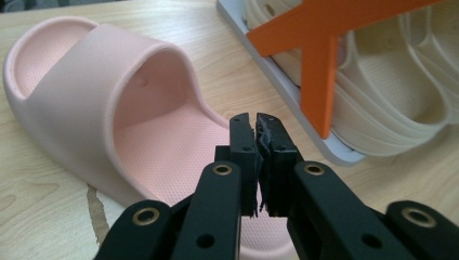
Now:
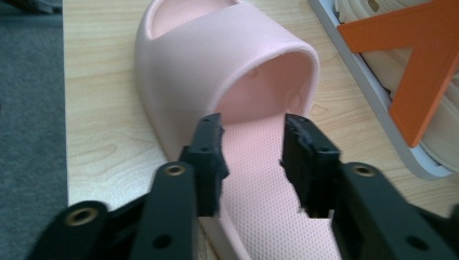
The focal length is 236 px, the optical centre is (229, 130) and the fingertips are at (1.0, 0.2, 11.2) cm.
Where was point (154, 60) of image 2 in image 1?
[36, 115]
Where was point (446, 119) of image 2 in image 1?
[344, 107]
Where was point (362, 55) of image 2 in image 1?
[272, 58]
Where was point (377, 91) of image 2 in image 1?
[288, 89]
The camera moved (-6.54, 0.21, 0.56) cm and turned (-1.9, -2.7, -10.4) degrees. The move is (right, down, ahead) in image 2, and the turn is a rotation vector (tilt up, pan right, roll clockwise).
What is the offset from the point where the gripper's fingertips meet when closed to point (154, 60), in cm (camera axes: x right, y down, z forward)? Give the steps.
In image 1: (36, 115)
Lens distortion: small
With the camera's turn undone = (36, 115) rotated by (1.9, 2.7, 10.4) degrees = (59, 75)
Disparity in x = 59 - 154 = -95 px
Pixels from centre = 59 - 229 = -170 px
Depth = (focal length * move right - pixels from centre * move ahead) / disparity = (236 * (-6.54) - (-170) * 0.56) / (-95) = (-1543.44 - (-95.2)) / (-95) = -1448.24 / (-95) = 15.2 cm
Right of the camera = (x - centre x) * depth / focal length = (154 - 229) * 15.2 / 236 = -4.8 cm
Down from the camera = (y - centre y) * depth / focal length = (60 - 130) * 15.2 / 236 = -4.5 cm
Offset = (right, down, depth) - fingertips = (-4.8, -4.5, 15.2) - (1.0, 0.2, 11.2) = (-5.8, -4.7, 4.0) cm
If I closed now, would that point be between the fingertips? no
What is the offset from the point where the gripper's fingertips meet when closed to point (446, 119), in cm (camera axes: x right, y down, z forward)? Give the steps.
In image 1: (344, 107)
Lens distortion: small
With the camera's turn undone = (344, 107) rotated by (1.9, 2.7, 10.4) degrees = (361, 121)
Disparity in x = 361 - 446 = -85 px
Pixels from centre = 361 - 229 = 132 px
Depth = (focal length * move right - pixels from centre * move ahead) / disparity = (236 * (-6.54) - 132 * 0.56) / (-85) = (-1543.44 - 73.92) / (-85) = -1617.36 / (-85) = 19.0 cm
Right of the camera ≈ 17.7 cm
Down from the camera ≈ -0.8 cm
Offset = (right, down, depth) - fingertips = (17.7, -0.8, 19.0) - (1.0, 0.2, 11.2) = (16.7, -1.0, 7.8) cm
If I closed now, would that point be between the fingertips? no
